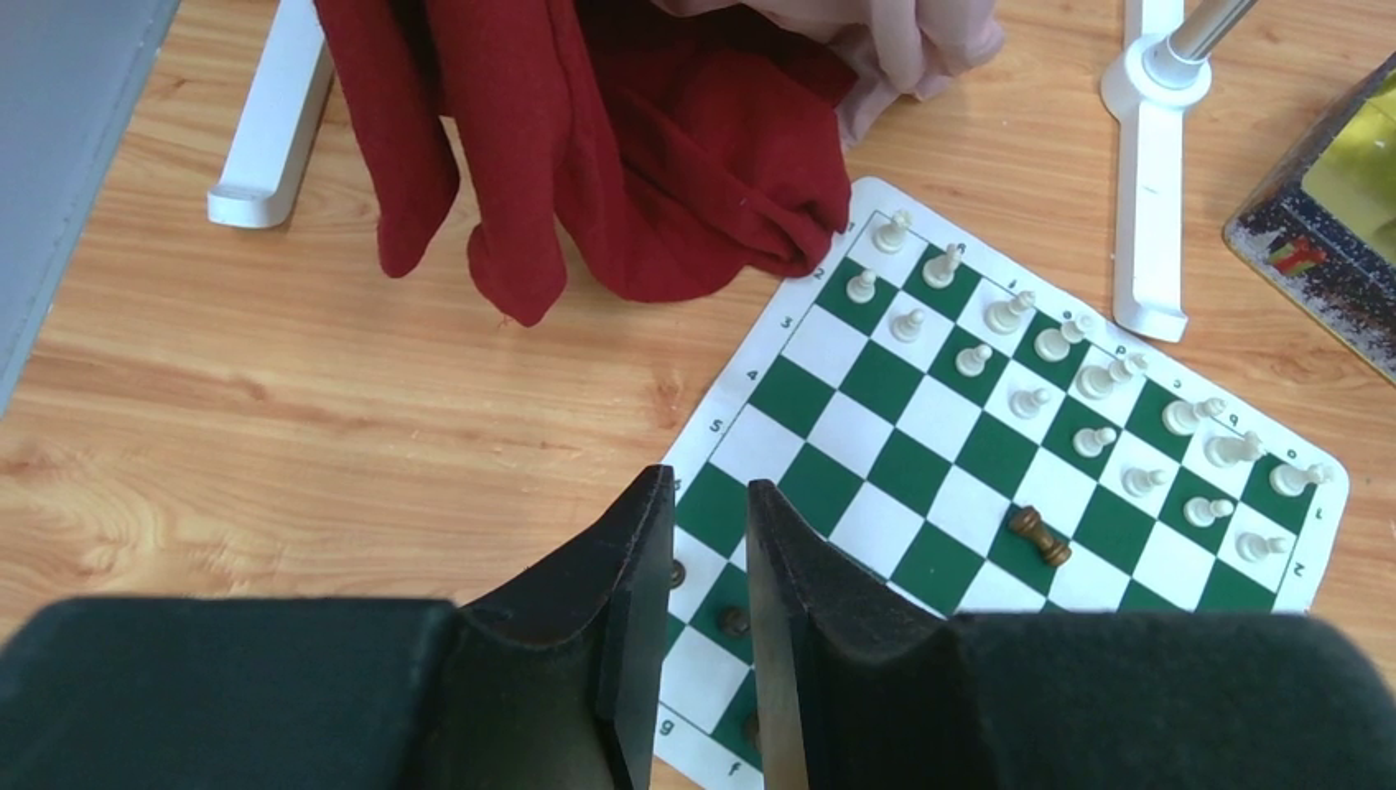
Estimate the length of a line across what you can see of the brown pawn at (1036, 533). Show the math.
Real span ≈ 3.4 cm
Edges: (1016, 513), (1064, 561)
Span in the image = √((1064 − 1016)² + (561 − 513)²) = 68 px
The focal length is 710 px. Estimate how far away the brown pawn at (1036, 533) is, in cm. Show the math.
Distance = focal length × real span ÷ span in the image = 710 × 3.4 ÷ 68 = 35.5 cm
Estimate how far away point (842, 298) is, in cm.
40.4
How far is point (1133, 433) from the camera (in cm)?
39.8
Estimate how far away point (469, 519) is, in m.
0.353
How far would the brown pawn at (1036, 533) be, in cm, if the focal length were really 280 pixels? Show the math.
Distance = focal length × real span ÷ span in the image = 280 × 3.4 ÷ 68 = 14.0 cm
